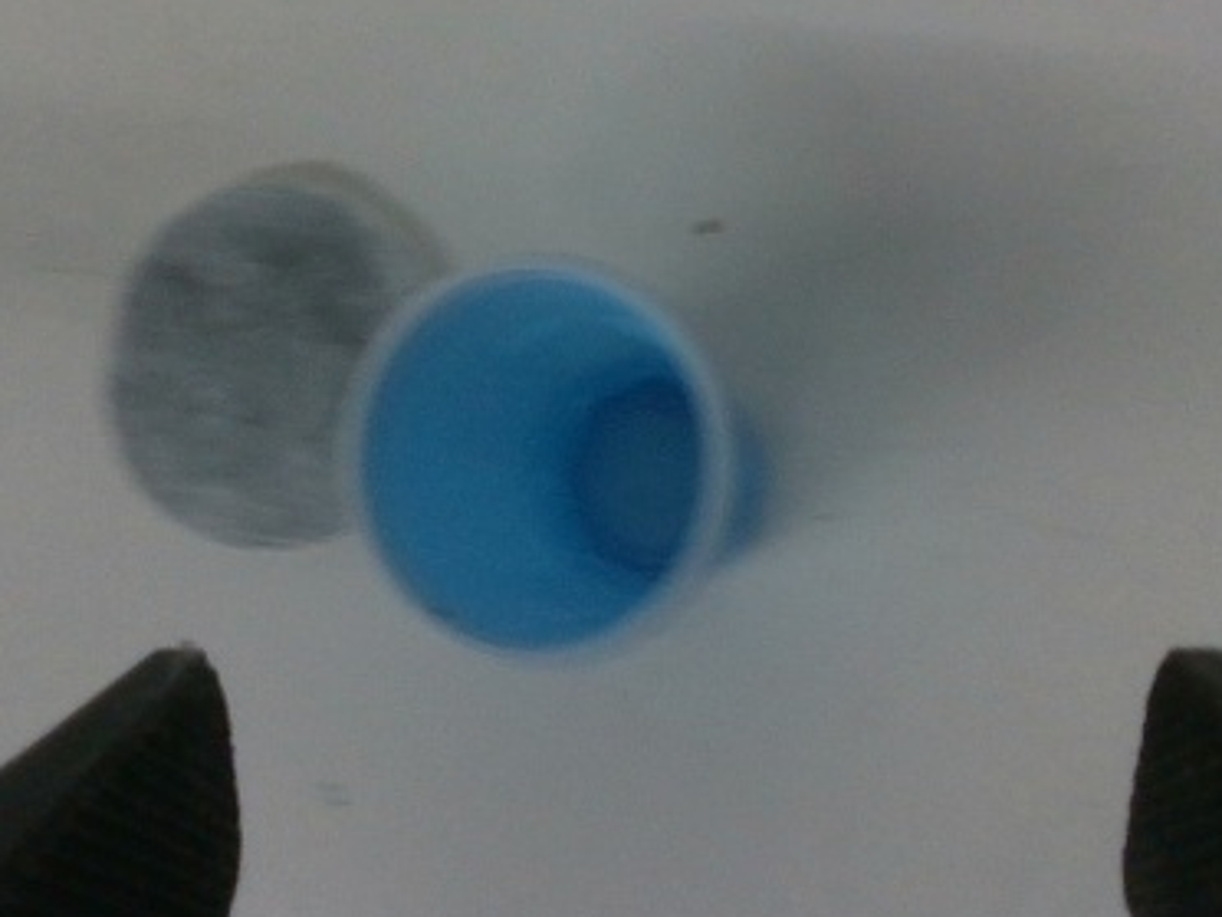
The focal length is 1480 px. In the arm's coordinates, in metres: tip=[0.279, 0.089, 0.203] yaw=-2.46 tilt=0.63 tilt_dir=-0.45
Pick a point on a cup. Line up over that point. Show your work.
Cup: pixel (550, 465)
Where the gripper would land: (918, 731)
Error right in the image ~ -0.072 m
Error up in the image ~ 0.054 m
Image right, in the arm's axes = (cos(yaw), sin(yaw)) = (cos(-2.46), sin(-2.46)) = (-0.777, -0.630)
Image up, in the arm's axes = (-sin(yaw), cos(yaw)) = (0.630, -0.777)
Move = error right * image right + error up * image up = -0.072 * (-0.777, -0.630) + 0.054 * (0.630, -0.777) = (0.090, 0.003) m
Target = tip + move = (0.279, 0.089) + (0.090, 0.003) = (0.369, 0.092) m
Length of the move = sqrt(0.090**2 + 0.003**2) = 0.090 m
Lined up already (within 0.02 m)? 0.090 >= 0.02, so no
